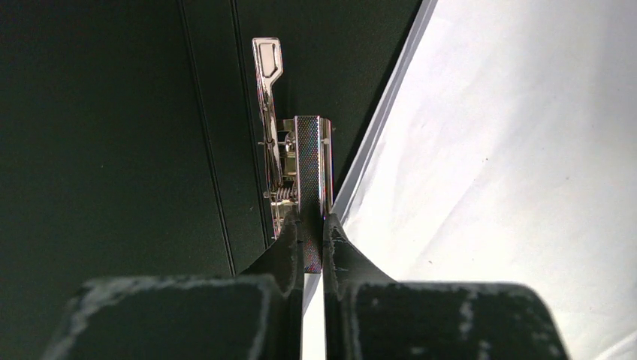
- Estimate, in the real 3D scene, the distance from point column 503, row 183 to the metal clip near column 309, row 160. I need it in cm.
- Roughly 11.7cm
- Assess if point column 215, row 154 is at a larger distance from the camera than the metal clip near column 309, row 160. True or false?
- True
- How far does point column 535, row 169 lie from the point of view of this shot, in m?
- Roughly 0.175m
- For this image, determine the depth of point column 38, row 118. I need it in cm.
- Roughly 12.7cm
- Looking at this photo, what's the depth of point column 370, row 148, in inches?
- Roughly 6.1in
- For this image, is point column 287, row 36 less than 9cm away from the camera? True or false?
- False
